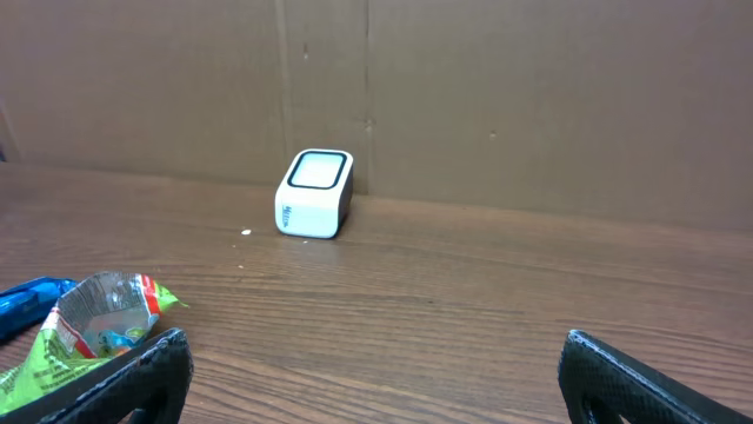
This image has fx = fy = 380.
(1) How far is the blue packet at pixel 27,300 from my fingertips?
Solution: 41.4 centimeters
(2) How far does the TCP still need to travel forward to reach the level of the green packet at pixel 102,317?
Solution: 17.0 centimeters
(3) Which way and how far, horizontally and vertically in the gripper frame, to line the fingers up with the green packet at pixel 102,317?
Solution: 22.1 centimeters to the left / 13.6 centimeters down
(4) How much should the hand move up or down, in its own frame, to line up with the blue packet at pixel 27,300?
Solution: 15.1 centimeters down
